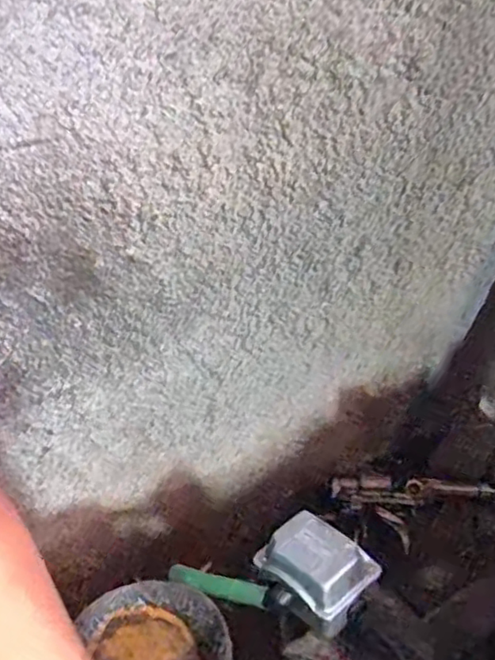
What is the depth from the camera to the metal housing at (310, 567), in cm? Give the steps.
Edge pixels: (257, 551), (344, 626)
Actual span parallel to the image plane: about 9.9 cm
Span in pixels = sqrt((344 - 257)^2 + (626 - 551)^2) = 115 px
Focal length: about 630 px
Depth = focal length * actual span / span in pixels = 630 * 9.9 / 115 = 54.2 cm
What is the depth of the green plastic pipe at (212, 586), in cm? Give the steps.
Edge pixels: (168, 574), (265, 598)
Actual span parallel to the image plane: about 8.9 cm
Span in pixels = sqrt((265 - 168)^2 + (598 - 574)^2) = 100 px
Depth = focal length * actual span / span in pixels = 630 * 8.9 / 100 = 56.1 cm
